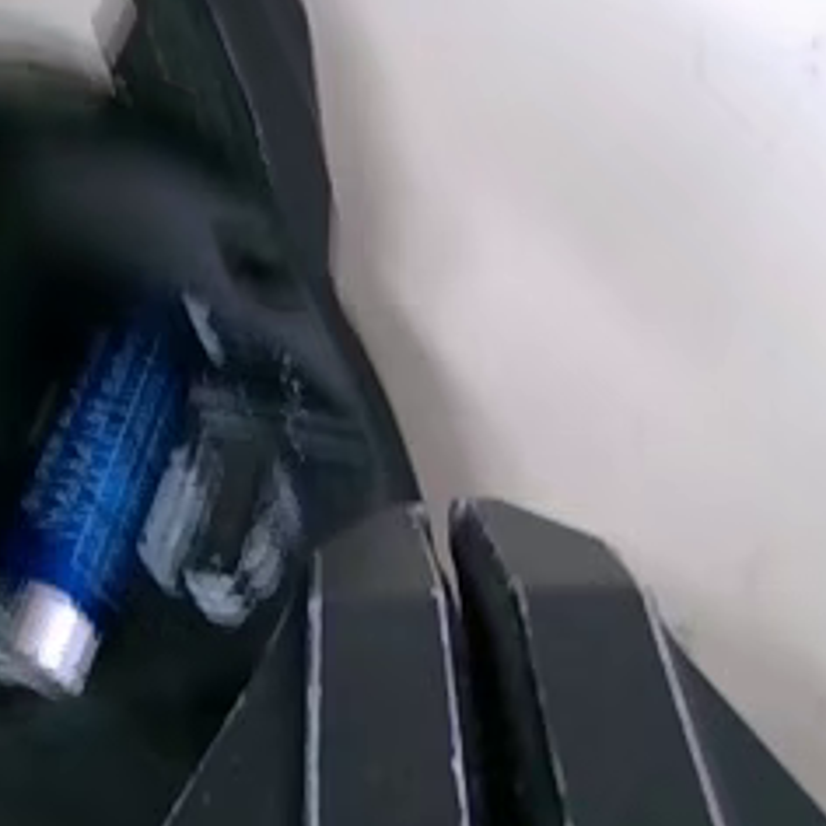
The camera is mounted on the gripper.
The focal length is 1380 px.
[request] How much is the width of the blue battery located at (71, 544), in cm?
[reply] 1.1 centimetres
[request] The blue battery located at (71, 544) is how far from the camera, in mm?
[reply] 125 millimetres
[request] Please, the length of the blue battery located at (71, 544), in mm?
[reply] 38 millimetres
